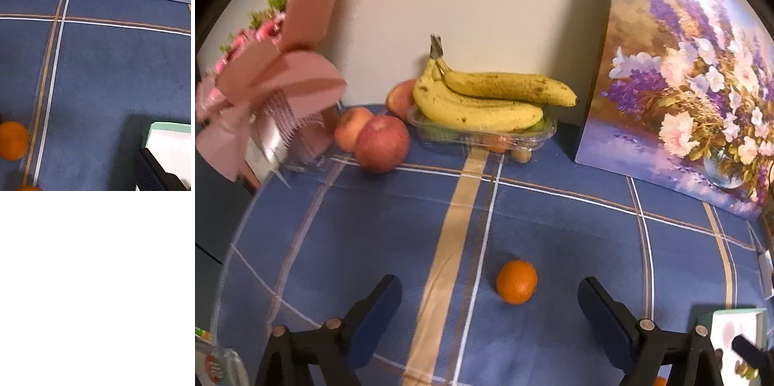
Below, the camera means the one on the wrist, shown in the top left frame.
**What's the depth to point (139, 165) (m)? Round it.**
Point (139, 165) sits about 0.10 m away.

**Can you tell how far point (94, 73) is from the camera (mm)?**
Close to 246 mm.

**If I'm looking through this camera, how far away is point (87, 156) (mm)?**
Point (87, 156) sits about 207 mm away.

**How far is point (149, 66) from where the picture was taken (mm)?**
Roughly 255 mm.

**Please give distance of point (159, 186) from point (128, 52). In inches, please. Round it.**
Somewhere around 8 in.

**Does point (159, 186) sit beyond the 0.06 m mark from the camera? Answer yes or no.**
Yes

